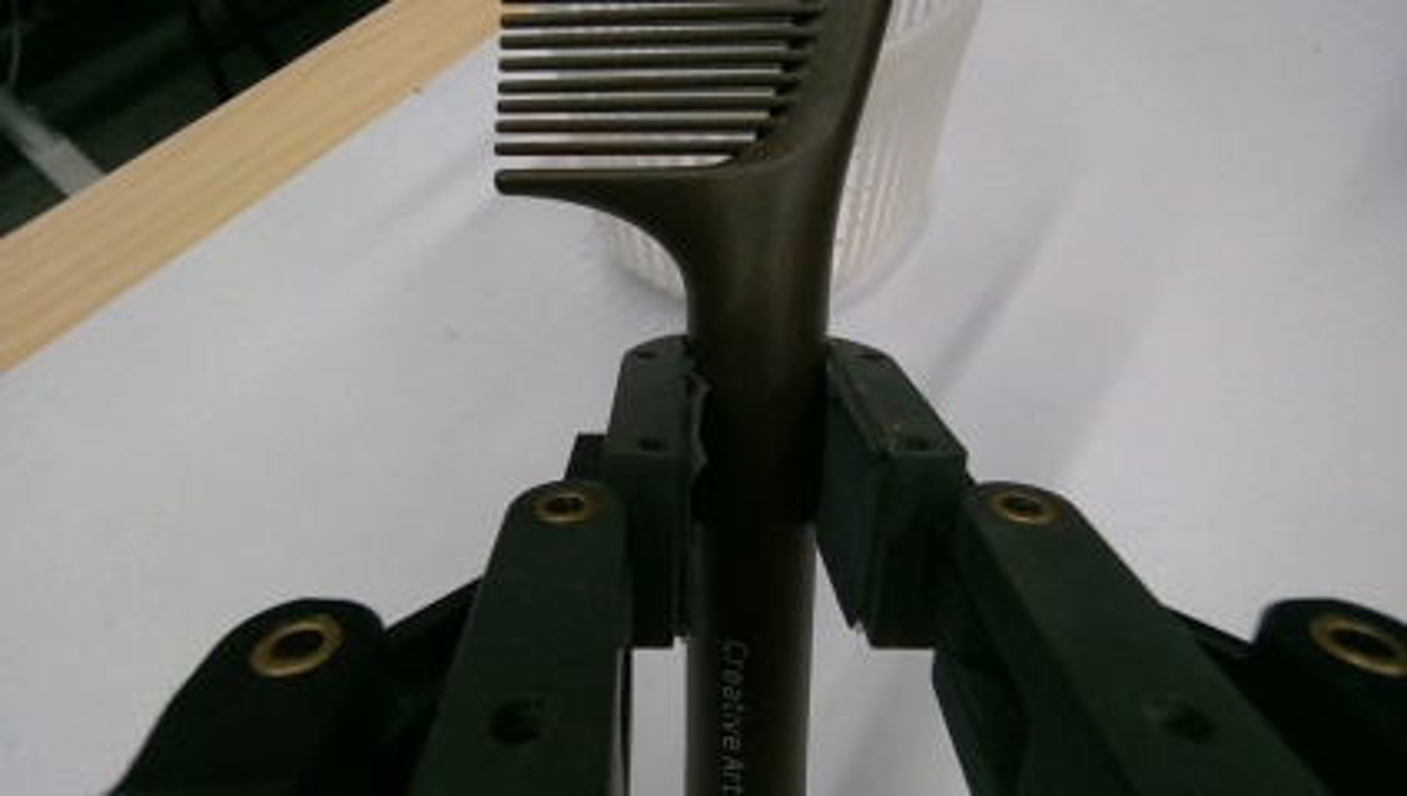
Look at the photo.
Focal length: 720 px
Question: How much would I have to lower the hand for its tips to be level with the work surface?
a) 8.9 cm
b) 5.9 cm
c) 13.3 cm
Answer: a

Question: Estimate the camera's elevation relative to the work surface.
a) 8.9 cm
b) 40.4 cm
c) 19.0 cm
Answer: c

